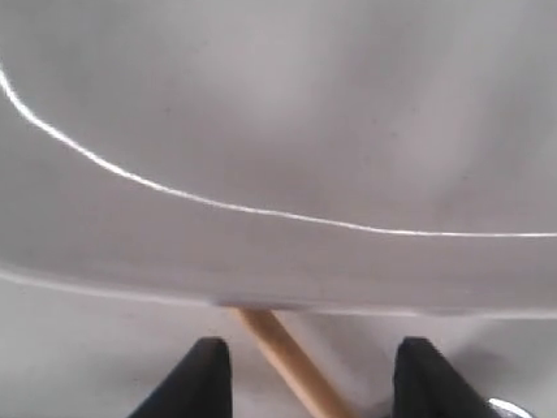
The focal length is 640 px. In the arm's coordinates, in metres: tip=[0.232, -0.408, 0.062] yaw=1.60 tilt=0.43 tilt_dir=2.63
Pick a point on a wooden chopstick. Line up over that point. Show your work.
Wooden chopstick: at (327, 409)
Going straight down, the gripper lands at: (286, 355)
Offset right in the picture: about 0.009 m
Offset up in the picture: about -0.012 m
Picture right, in the arm's axes = (cos(yaw), sin(yaw)) = (cos(1.60), sin(1.60)) = (-0.029, 1.000)
Picture up, in the arm's axes = (-sin(yaw), cos(yaw)) = (-1.000, -0.029)
Move = offset right * picture right + offset up * picture up = 0.009 * (-0.029, 1.000) + (-0.012) * (-1.000, -0.029) = (0.012, 0.009) m
Target = tip + move = (0.232, -0.408) + (0.012, 0.009) = (0.244, -0.399) m
Length of the move = sqrt(0.012^2 + 0.009^2) = 0.015 m
Lined up before moving (within 0.02 m)? 0.015 < 0.02, so yes
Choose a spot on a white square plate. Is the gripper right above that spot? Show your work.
White square plate: at (346, 86)
Going straight down, the gripper lands at: (286, 355)
Offset right in the picture: about 0.015 m
Offset up in the picture: about 0.063 m
Picture right, in the arm's axes = (cos(yaw), sin(yaw)) = (cos(1.60), sin(1.60)) = (-0.029, 1.000)
Picture up, in the arm's axes = (-sin(yaw), cos(yaw)) = (-1.000, -0.029)
Move = offset right * picture right + offset up * picture up = 0.015 * (-0.029, 1.000) + 0.063 * (-1.000, -0.029) = (-0.063, 0.013) m
Target = tip + move = (0.232, -0.408) + (-0.063, 0.013) = (0.169, -0.395) m
Length of the move = sqrt((-0.063)^2 + 0.013^2) = 0.064 m
Lined up (within 0.02 m)? 0.064 >= 0.02, so no
